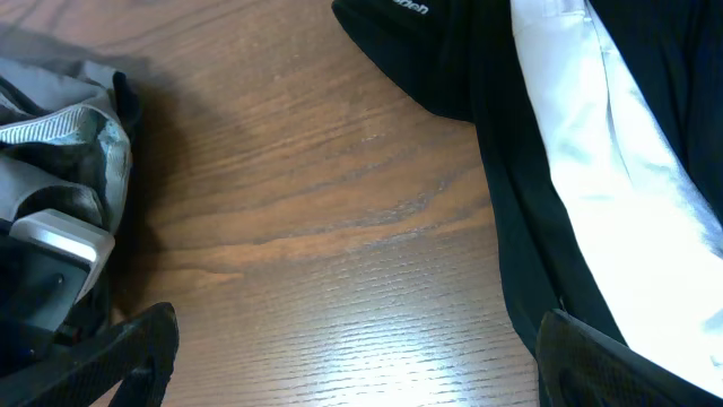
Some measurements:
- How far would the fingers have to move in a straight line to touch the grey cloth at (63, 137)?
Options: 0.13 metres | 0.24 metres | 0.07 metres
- 0.24 metres
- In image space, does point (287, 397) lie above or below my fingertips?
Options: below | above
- below
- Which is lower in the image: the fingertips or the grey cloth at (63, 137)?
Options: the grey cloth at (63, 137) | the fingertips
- the fingertips
